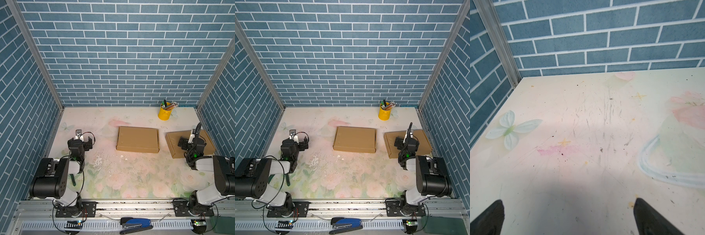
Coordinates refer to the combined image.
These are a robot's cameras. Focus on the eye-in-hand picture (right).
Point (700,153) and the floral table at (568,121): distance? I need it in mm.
Somewhere around 216 millimetres.
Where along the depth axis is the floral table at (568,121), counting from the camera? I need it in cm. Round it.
About 27 centimetres from the camera.
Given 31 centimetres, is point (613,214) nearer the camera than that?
Yep
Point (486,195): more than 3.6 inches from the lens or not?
Yep
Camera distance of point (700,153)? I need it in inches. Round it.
Roughly 9 inches.
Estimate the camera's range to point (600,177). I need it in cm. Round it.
Approximately 19 centimetres.
